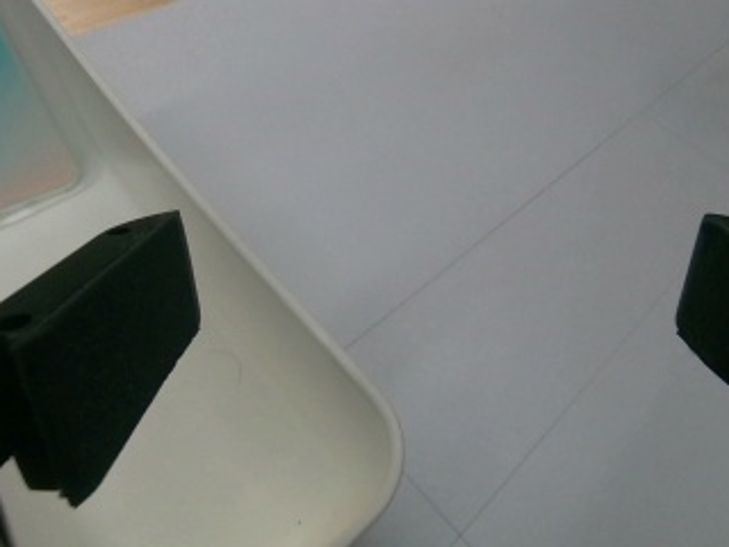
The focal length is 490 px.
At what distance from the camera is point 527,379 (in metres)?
0.233

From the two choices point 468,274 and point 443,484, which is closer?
point 443,484

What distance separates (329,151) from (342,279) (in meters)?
0.093

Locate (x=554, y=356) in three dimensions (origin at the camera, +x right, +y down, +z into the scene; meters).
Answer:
(0.095, 0.042, 0.240)

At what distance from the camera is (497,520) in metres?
0.199

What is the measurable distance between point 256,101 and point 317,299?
0.509ft

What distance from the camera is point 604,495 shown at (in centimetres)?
20.5

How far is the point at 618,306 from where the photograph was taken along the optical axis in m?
0.258

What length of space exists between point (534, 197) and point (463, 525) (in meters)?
0.191

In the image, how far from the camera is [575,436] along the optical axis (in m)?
0.219

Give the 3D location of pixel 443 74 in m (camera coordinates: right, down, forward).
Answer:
(0.058, -0.147, 0.358)

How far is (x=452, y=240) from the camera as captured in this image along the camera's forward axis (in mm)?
276

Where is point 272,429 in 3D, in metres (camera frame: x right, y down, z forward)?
(-0.039, 0.067, 0.214)

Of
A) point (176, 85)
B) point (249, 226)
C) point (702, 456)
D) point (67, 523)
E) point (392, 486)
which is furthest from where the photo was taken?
point (176, 85)

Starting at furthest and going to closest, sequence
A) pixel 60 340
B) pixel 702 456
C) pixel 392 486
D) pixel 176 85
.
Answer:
pixel 176 85, pixel 702 456, pixel 392 486, pixel 60 340

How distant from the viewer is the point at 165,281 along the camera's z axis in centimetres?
8.4

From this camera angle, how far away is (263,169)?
296mm

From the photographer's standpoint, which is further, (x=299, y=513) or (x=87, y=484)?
(x=299, y=513)

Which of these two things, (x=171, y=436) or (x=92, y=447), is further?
(x=171, y=436)

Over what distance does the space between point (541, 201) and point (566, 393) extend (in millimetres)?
121

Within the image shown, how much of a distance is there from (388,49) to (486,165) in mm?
131

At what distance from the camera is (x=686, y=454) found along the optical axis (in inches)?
8.50

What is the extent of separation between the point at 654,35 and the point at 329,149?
319mm
